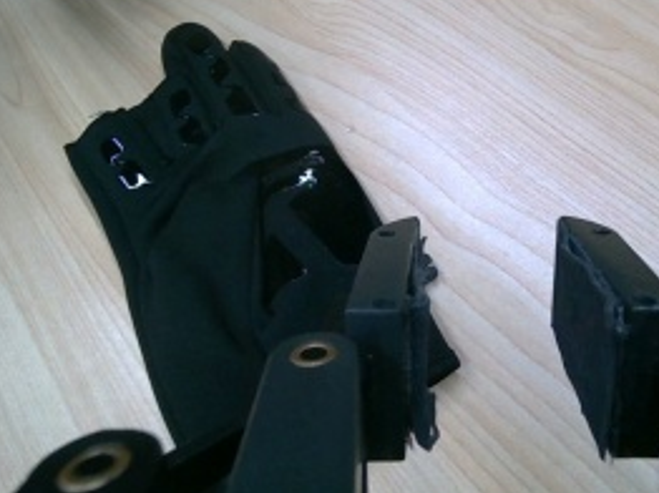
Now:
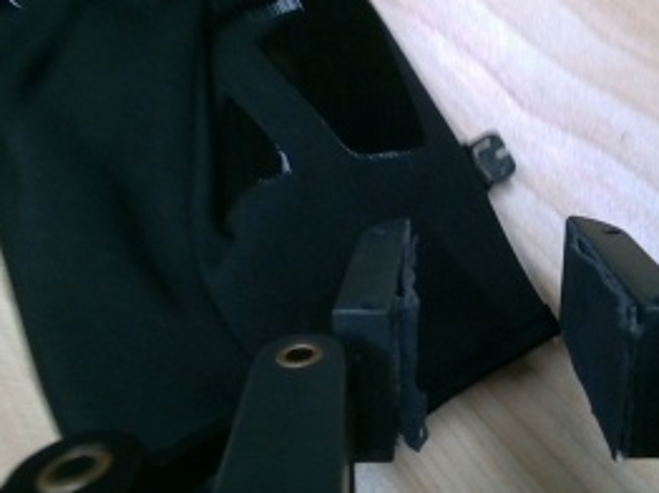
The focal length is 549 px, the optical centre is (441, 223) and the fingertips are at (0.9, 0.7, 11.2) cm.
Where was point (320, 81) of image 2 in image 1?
[326, 225]
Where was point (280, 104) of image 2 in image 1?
[302, 239]
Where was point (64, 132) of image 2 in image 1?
[179, 262]
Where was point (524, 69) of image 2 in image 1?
[446, 215]
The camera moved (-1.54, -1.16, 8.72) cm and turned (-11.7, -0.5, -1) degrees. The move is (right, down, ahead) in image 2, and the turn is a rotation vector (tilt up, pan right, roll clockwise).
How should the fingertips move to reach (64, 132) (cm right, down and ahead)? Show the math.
Same point in image 1: (179, 262)
Lens distortion: small
Corrected for the turn = (179, 262) rotated by (11.7, 0.5, 1) degrees = (183, 145)
Shift in x = 183 − 64 = 119 px
Pixels from centre = 183 − 441 = -258 px
Depth = (focal length × move right − pixels from centre × move ahead) ÷ shift = (549 × (-1.54) − (-258) × 8.72) ÷ 119 = (-845.46 − (-2249.76)) ÷ 119 = 1404.3 ÷ 119 = 11.8 cm
Right of the camera = (x − centre x) × depth ÷ focal length = (64 − 441) × 11.8 ÷ 549 = -8.1 cm
Down from the camera = (y − centre y) × depth ÷ focal length = (132 − 223) × 11.8 ÷ 549 = -2.0 cm
From the fingertips = (right, down, depth) − fingertips = (-8.1, -2.0, 11.8) − (0.9, 0.7, 11.2) = (-9.0, -2.7, 0.6) cm
Between the fingers? no
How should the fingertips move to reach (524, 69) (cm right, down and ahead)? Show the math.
Same point in image 1: (446, 215)
Lens distortion: small
Corrected for the turn = (446, 215) rotated by (11.7, 0.5, 1) degrees = (452, 101)
Shift in x = 452 − 524 = -72 px
Pixels from centre = 452 − 441 = 11 px
Depth = (focal length × move right − pixels from centre × move ahead) ÷ shift = (549 × (-1.54) − 11 × 8.72) ÷ (-72) = (-845.46 − 95.92) ÷ (-72) = -941.38 ÷ (-72) = 13.1 cm
Right of the camera = (x − centre x) × depth ÷ focal length = (524 − 441) × 13.1 ÷ 549 = 2.0 cm
Down from the camera = (y − centre y) × depth ÷ focal length = (69 − 223) × 13.1 ÷ 549 = -3.7 cm
From the fingertips = (right, down, depth) − fingertips = (2.0, -3.7, 13.1) − (0.9, 0.7, 11.2) = (1.1, -4.4, 1.9) cm
Between the fingers? no
